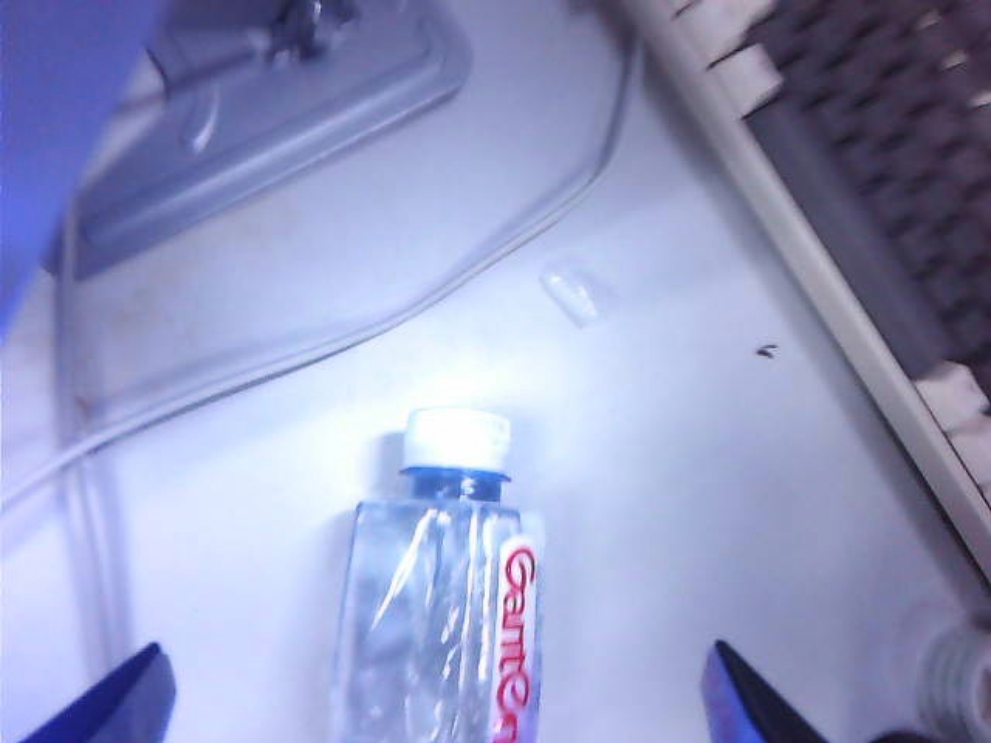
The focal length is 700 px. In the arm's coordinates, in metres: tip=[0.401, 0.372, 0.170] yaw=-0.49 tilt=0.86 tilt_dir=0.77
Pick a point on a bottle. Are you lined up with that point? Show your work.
Bottle: at (442, 604)
Spot straight below the gripper: (351, 597)
Gap right in the picture ≈ 0.021 m
Gap up in the picture ≈ -0.001 m
Picture right, in the arm's axes = (cos(yaw), sin(yaw)) = (cos(-0.49), sin(-0.49)) = (0.882, -0.471)
Picture up, in the arm's axes = (-sin(yaw), cos(yaw)) = (0.471, 0.882)
Move = gap right · picture right + gap up · picture up = 0.021 · (0.882, -0.471) + (-0.001) · (0.471, 0.882) = (0.018, -0.011) m
New position = tip + move = (0.401, 0.372) + (0.018, -0.011) = (0.419, 0.361) m
Length of the move = √(0.018² + (-0.011)²) = 0.021 m
Lined up (within 0.02 m)? 0.021 ≥ 0.02, so no
